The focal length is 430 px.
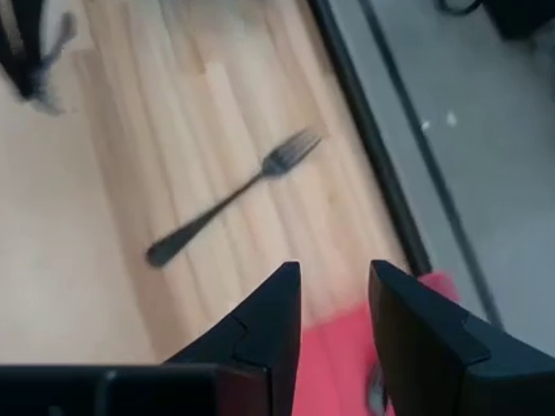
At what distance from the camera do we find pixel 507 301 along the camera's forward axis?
1655 millimetres

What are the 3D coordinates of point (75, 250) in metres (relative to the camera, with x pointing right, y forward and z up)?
(-0.155, 0.333, -0.033)

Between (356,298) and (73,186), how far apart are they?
0.904 ft

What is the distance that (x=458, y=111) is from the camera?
1865 millimetres

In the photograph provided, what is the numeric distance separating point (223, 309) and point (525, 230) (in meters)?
1.851

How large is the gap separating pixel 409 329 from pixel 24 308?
1.025 ft

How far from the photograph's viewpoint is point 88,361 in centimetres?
31.5

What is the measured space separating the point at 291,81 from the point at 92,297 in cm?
29.3

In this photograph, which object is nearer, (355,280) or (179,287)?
(179,287)

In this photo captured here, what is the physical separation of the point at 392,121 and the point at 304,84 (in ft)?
4.253

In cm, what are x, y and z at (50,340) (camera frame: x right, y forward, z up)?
(-16.1, 31.0, -9.5)

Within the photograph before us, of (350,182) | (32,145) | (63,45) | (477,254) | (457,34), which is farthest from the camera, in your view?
(457,34)

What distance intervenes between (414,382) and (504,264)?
1.880 metres

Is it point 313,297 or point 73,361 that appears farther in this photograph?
point 313,297

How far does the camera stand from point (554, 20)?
6.753ft

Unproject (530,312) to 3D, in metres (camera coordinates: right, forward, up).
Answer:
(1.045, 1.693, -0.430)

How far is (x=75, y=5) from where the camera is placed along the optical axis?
1.278ft

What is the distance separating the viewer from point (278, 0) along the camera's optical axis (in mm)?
493

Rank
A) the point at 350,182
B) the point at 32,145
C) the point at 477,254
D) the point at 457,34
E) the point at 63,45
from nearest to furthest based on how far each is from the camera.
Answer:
the point at 32,145 → the point at 63,45 → the point at 350,182 → the point at 477,254 → the point at 457,34

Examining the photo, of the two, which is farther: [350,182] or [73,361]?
[350,182]

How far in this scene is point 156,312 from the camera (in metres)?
0.344

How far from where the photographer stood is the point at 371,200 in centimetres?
46.5

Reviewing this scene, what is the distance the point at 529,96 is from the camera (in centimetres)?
212.3
